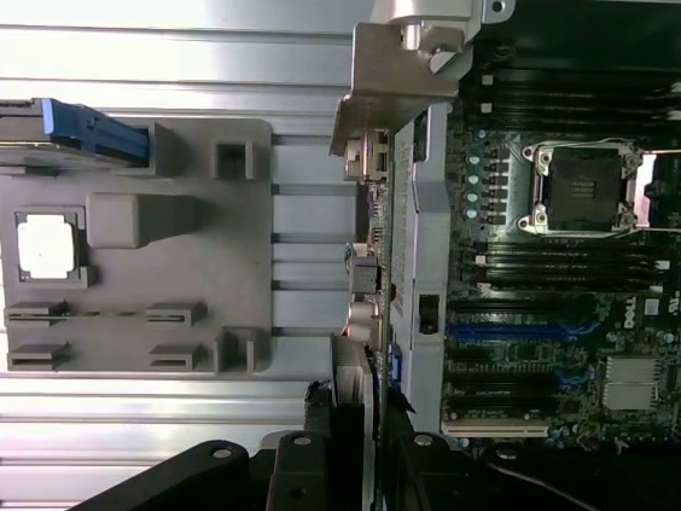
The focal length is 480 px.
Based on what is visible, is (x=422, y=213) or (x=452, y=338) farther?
(x=452, y=338)

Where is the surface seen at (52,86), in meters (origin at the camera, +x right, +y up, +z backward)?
(-0.231, 0.136, -0.375)

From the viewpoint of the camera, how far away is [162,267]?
387 millimetres

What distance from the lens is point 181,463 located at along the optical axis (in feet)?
0.305

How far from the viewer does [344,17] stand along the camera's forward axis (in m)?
0.376

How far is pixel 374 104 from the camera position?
4.57 inches

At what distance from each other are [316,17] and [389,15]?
0.171 m

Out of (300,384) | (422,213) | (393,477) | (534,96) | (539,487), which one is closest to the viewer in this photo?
(539,487)

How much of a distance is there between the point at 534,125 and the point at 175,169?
28.5cm

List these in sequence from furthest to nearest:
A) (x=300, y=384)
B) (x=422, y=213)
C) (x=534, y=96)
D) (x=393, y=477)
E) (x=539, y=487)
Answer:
(x=300, y=384) → (x=534, y=96) → (x=422, y=213) → (x=393, y=477) → (x=539, y=487)

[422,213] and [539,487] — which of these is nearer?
[539,487]

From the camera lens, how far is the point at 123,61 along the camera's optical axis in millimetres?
374

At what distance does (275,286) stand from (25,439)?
25.8cm

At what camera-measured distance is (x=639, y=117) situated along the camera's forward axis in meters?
0.374

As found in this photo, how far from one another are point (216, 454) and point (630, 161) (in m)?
0.395

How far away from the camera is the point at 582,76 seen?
14.51 inches

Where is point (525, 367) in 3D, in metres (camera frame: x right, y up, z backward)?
(0.154, -0.094, -0.396)

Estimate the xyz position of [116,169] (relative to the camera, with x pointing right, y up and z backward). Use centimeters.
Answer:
(-16.3, 6.2, -34.1)

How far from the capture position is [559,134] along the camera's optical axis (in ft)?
1.228

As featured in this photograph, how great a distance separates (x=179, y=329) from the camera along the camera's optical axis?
1.277 feet

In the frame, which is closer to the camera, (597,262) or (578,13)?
(578,13)

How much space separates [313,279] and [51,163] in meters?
0.212

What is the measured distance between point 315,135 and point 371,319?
265 mm
